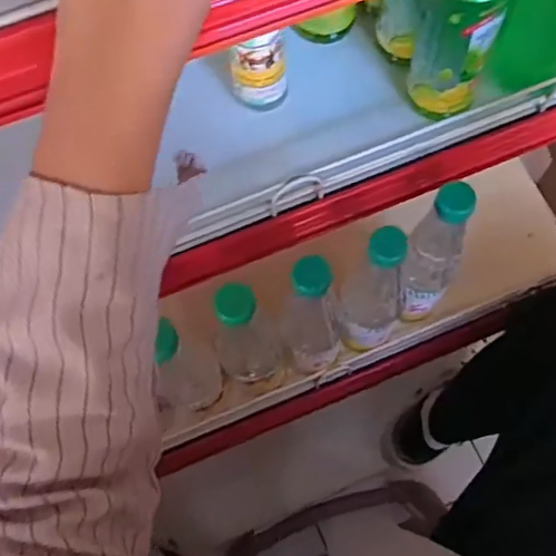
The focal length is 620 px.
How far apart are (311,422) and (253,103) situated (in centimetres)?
71.7

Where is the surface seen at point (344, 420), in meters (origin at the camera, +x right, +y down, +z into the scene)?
(0.116, 0.247, 1.074)

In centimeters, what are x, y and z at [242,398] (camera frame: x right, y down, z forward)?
(-3.6, 12.3, 63.9)

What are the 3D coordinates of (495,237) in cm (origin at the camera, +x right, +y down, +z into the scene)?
(26.0, -4.8, 74.0)

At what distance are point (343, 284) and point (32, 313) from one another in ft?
1.21

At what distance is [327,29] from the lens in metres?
0.53

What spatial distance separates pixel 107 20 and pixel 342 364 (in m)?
0.51

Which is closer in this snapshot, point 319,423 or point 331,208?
point 331,208

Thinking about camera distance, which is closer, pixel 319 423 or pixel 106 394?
pixel 106 394

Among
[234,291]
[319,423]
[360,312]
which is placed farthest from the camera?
[319,423]

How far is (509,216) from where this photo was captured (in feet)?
2.41

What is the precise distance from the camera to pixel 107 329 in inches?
9.67

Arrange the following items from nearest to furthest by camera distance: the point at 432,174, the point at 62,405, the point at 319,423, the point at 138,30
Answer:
1. the point at 138,30
2. the point at 62,405
3. the point at 432,174
4. the point at 319,423

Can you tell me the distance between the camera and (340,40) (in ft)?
1.76

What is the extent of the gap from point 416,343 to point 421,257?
162 millimetres

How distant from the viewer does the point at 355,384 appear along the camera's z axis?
700 mm

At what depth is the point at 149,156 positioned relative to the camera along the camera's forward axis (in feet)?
0.77

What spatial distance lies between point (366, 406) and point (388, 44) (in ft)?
2.23

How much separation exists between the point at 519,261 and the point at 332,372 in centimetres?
26.6

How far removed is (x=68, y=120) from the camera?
8.76 inches

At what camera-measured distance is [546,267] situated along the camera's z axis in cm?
72.7

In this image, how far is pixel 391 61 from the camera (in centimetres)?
53.0

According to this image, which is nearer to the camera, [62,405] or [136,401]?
[62,405]
